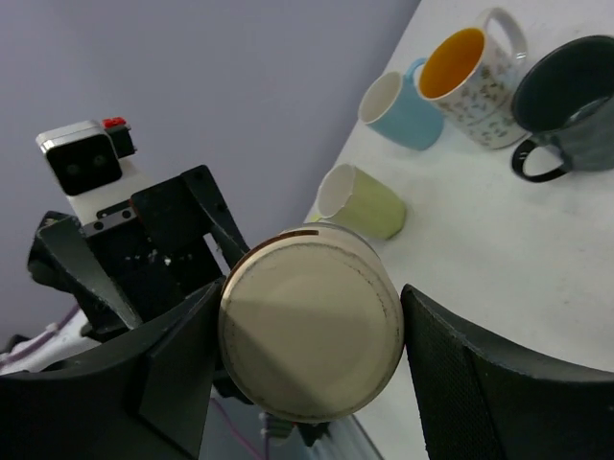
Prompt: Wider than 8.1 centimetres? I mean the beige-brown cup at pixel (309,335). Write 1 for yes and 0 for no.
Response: 0

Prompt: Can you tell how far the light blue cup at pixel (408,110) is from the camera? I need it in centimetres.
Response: Approximately 50.1 centimetres.

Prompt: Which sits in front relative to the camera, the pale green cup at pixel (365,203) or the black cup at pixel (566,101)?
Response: The black cup, I think.

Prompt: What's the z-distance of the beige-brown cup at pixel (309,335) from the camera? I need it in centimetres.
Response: About 12.4 centimetres.

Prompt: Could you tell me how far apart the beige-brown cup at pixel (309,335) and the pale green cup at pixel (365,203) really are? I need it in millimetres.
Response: About 379 millimetres, straight-line.

